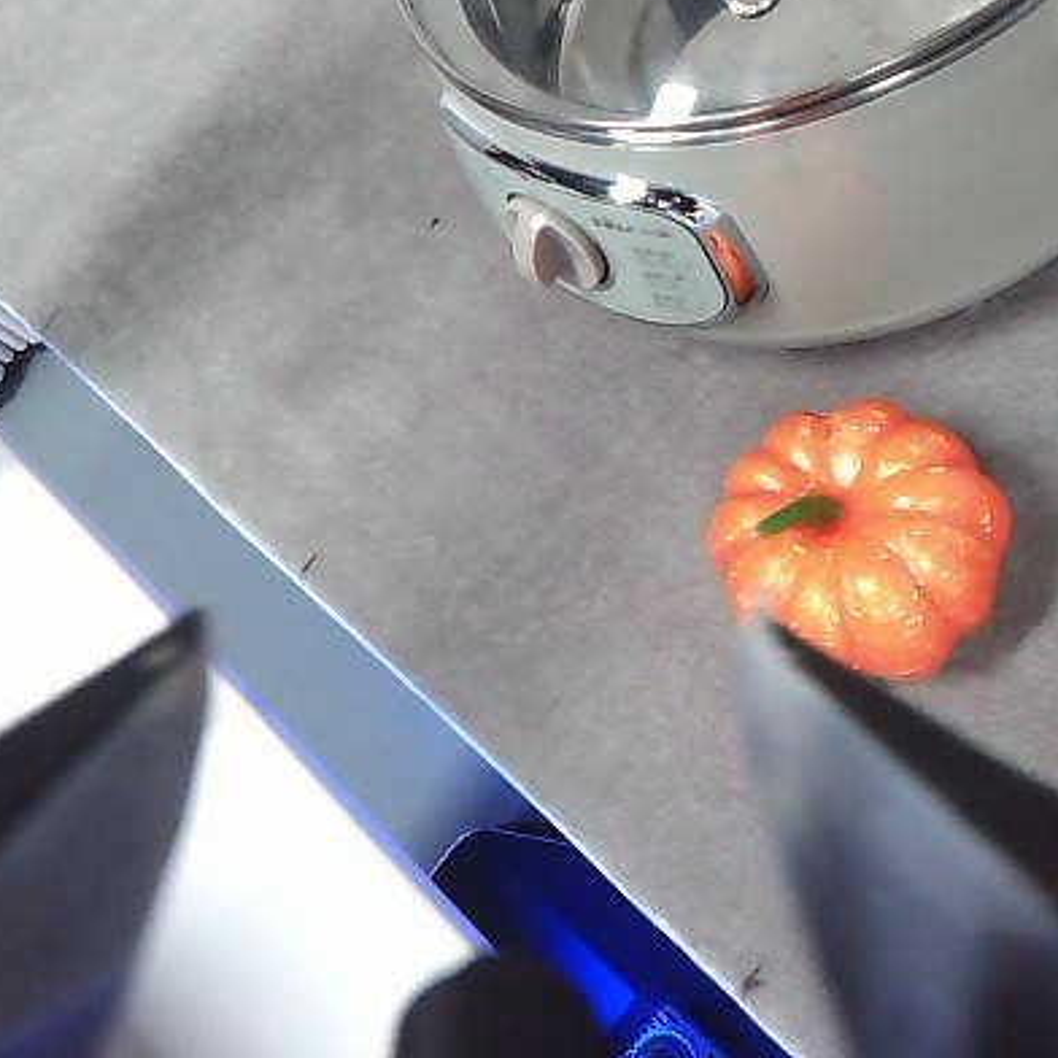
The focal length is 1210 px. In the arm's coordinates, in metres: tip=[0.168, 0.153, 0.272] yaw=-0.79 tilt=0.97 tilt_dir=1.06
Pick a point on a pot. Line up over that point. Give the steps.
Pot: at (862, 168)
Going straight down, the gripper lands at: (814, 956)
Offset right in the picture ~ 0.051 m
Offset up in the picture ~ 0.172 m
Picture right, in the arm's axes = (cos(yaw), sin(yaw)) = (cos(-0.79), sin(-0.79)) = (0.704, -0.710)
Picture up, in the arm's axes = (-sin(yaw), cos(yaw)) = (0.710, 0.704)
Move = offset right * picture right + offset up * picture up = 0.051 * (0.704, -0.710) + 0.172 * (0.710, 0.704) = (0.158, 0.085) m
New position = tip + move = (0.168, 0.153) + (0.158, 0.085) = (0.326, 0.238) m
Length of the move = sqrt(0.158**2 + 0.085**2) = 0.179 m
Lined up before the move (within 0.02 m)? 0.179 >= 0.02, so no
